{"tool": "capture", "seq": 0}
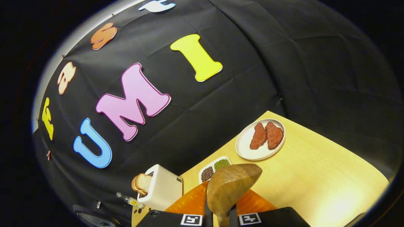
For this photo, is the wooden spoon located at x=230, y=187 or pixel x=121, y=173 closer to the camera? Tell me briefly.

The wooden spoon located at x=230, y=187.

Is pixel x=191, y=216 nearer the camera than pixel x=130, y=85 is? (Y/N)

Y

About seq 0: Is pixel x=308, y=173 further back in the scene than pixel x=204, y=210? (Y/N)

Y

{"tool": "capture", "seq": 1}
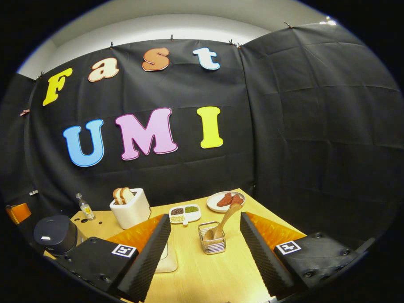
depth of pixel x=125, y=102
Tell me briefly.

73.1 cm.

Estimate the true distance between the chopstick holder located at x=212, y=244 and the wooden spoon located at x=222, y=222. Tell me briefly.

Around 9.0 cm, point to point.

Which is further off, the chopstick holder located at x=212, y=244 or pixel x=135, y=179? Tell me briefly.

The more distant is pixel x=135, y=179.

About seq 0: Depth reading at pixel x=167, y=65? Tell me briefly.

58.4 cm.

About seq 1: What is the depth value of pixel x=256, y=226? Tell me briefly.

Looks like 10.0 cm.

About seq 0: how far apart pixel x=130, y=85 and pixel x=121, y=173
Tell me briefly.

Roughly 59.4 cm.

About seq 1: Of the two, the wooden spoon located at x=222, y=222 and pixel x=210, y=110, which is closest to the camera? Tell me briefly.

The wooden spoon located at x=222, y=222 is in front.

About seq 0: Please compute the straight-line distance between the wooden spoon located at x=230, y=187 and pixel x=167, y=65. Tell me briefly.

approx 64.6 cm

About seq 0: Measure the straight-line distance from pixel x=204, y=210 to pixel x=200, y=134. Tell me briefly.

Around 59.7 cm, point to point.

